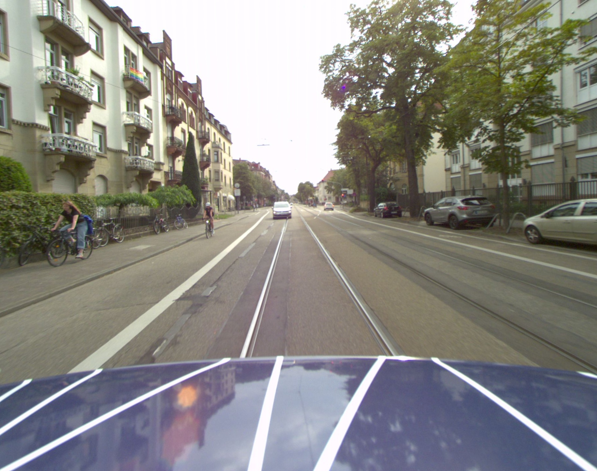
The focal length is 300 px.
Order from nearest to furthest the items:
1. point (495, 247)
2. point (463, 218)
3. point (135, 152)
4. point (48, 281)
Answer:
1. point (48, 281)
2. point (495, 247)
3. point (463, 218)
4. point (135, 152)

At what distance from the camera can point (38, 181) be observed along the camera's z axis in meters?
14.3

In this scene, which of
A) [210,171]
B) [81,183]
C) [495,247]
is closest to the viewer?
[495,247]

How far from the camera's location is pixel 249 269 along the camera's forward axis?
767 cm

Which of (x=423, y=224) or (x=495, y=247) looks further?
(x=423, y=224)

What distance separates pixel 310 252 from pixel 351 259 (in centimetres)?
163

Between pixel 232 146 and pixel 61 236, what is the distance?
2400 inches

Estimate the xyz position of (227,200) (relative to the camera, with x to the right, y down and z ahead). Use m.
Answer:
(-14.41, -7.08, 58.70)

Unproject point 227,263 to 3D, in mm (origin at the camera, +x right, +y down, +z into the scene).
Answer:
(-2092, 768, 8697)

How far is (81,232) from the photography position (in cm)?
812

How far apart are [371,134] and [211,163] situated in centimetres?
2717

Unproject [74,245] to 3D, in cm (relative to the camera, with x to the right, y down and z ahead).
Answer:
(-636, 29, 821)

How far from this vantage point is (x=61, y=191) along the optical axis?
16007 millimetres

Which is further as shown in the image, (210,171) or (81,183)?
(210,171)

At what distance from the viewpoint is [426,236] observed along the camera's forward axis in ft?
43.3

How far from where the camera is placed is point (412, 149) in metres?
21.4

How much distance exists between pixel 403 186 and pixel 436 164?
5.51 metres

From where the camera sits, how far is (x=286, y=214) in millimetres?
29683

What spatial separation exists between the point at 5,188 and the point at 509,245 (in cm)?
1594

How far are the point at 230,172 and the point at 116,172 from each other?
41.7 m

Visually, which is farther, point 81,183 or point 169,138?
point 169,138

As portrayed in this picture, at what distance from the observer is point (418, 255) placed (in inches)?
347

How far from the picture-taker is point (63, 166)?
15.8 m
